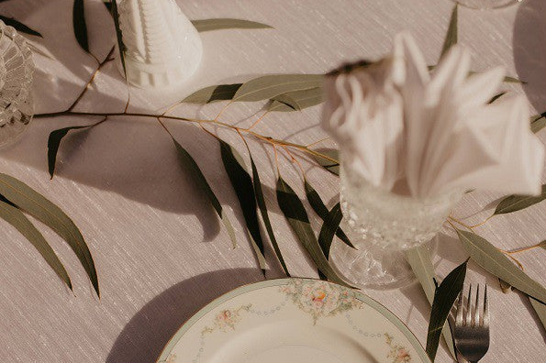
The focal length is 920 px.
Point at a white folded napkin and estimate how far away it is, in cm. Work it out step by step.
Location: (431, 125)
Opposite edges: (327, 97), (543, 158)
Size in pixels = √((543 − 327)² + (158 − 97)²) = 224 px
Physical size ≈ 13.5 cm
Distance = focal length × physical size ÷ size in pixels = 920 × 13.5 ÷ 224 = 55.4 cm
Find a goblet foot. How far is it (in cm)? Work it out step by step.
Location: (373, 266)
Opposite edges: (329, 261), (433, 255)
Size in pixels = √((433 − 329)² + (261 − 255)²) = 104 px
Physical size ≈ 8.5 cm
Distance = focal length × physical size ÷ size in pixels = 920 × 8.5 ÷ 104 = 75.2 cm
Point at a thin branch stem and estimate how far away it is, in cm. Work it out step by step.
Location: (188, 121)
Opposite edges: (34, 115), (337, 162)
Size in pixels = √((337 − 34)² + (162 − 115)²) = 307 px
Physical size ≈ 25.7 cm
Distance = focal length × physical size ÷ size in pixels = 920 × 25.7 ÷ 307 = 77.0 cm
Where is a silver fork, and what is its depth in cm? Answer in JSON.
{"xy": [473, 354], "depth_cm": 72.4}
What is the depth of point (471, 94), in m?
0.544
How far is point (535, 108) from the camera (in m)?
0.782
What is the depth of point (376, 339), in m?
0.705
